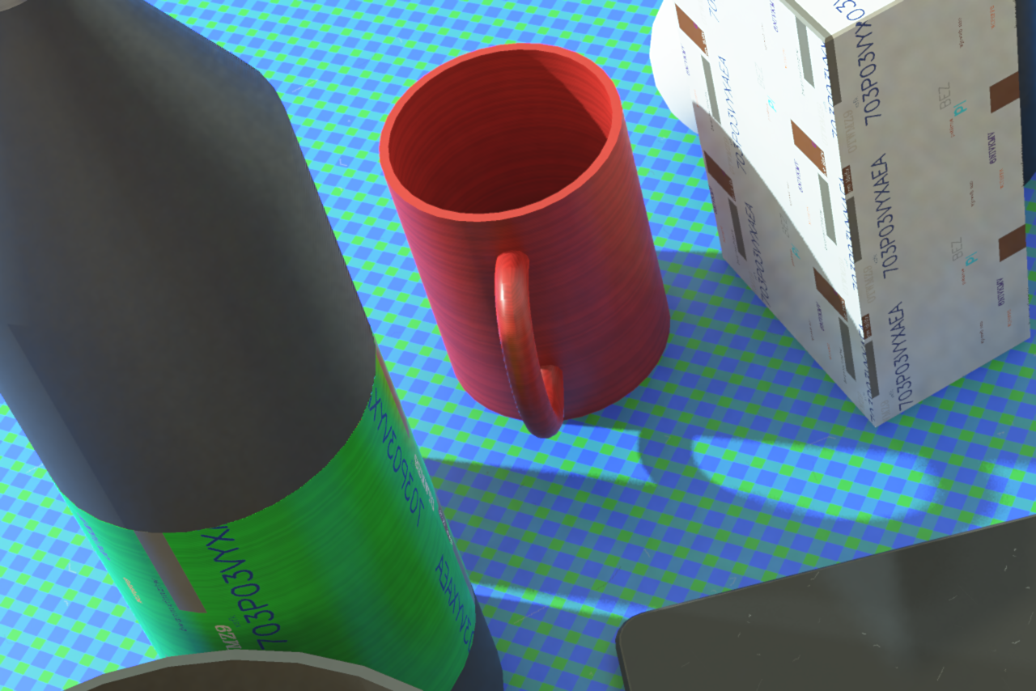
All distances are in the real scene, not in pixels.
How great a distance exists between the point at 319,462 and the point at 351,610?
0.056 m

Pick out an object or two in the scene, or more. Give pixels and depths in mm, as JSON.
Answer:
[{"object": "mug", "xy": [536, 253], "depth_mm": 674}]

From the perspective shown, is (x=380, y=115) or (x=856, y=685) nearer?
(x=856, y=685)

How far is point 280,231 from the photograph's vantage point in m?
0.495

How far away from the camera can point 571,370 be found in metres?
0.716

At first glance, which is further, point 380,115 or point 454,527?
point 380,115

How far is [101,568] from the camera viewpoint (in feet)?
2.409

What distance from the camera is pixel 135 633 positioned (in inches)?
28.14

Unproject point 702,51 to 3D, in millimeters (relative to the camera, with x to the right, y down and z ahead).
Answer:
(55, -88, 675)

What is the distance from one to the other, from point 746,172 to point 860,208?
6.9 cm

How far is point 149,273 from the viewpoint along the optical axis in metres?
0.476

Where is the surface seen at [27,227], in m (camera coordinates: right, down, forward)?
(-0.103, -0.025, 0.471)

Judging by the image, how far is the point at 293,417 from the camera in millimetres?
523

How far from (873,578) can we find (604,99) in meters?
0.168

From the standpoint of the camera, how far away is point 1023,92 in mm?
727

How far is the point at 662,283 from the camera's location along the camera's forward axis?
2.429ft

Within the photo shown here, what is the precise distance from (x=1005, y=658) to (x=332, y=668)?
20.3 centimetres
